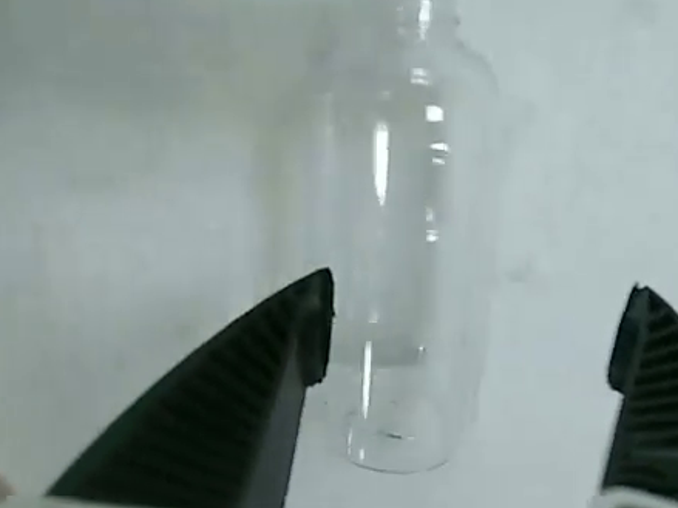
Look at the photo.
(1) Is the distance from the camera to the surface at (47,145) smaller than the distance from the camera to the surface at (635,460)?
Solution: No
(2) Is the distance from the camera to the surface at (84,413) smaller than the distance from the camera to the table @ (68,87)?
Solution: No
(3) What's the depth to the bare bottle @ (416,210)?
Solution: Around 17.5 centimeters
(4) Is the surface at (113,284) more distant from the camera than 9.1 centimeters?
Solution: Yes
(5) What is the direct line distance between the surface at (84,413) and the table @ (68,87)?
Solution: Around 8.9 centimeters
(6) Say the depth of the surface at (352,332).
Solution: Around 18.9 centimeters
